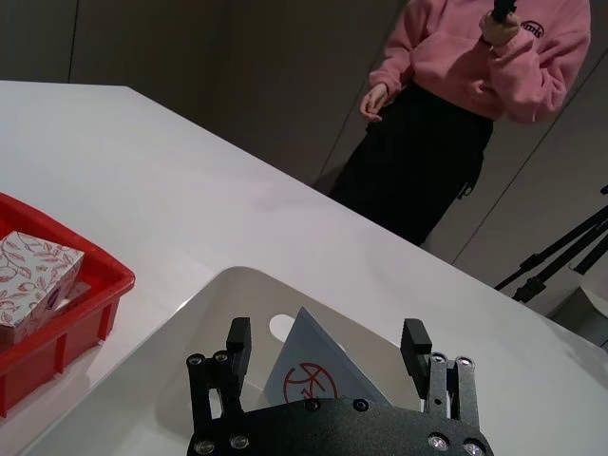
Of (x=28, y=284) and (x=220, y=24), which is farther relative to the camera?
(x=220, y=24)

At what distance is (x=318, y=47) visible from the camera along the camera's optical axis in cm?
216.7

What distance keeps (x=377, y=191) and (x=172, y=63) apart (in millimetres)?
1502

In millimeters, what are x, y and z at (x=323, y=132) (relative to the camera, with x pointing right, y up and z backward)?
(127, 595, -2314)

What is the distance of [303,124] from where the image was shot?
7.688 feet

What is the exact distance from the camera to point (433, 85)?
3.274ft

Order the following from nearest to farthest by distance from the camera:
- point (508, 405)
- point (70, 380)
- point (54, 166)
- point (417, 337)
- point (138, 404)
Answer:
point (417, 337) → point (138, 404) → point (70, 380) → point (508, 405) → point (54, 166)

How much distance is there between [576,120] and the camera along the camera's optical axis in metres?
1.834

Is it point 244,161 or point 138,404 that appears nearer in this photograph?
point 138,404

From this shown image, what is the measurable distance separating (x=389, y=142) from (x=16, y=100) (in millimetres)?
896

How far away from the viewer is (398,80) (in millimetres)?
1066

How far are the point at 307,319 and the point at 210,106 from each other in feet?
8.387

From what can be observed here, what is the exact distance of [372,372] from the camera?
1.126 feet

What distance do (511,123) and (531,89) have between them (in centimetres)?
119.4

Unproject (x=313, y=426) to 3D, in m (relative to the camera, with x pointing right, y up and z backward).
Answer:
(0.003, -0.059, -0.112)

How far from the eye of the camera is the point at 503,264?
2.153 meters

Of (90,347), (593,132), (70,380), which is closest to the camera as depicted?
(70,380)

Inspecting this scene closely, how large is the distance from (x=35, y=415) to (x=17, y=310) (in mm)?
88

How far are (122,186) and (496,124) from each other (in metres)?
1.952

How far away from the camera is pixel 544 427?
514 millimetres

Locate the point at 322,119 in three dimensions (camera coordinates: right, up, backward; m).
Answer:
(0.120, 0.671, -2.291)

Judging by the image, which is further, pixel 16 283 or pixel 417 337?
pixel 16 283

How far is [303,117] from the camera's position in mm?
2328
